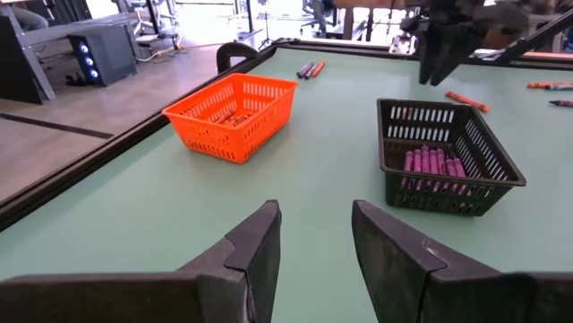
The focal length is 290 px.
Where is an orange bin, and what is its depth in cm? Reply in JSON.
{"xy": [227, 117], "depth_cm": 45.4}
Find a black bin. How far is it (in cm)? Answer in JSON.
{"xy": [439, 125], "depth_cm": 37.4}
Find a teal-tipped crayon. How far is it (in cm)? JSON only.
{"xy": [301, 73], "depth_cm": 60.6}
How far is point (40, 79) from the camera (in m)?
2.305
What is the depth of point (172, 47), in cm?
351.5
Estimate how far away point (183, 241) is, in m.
0.269
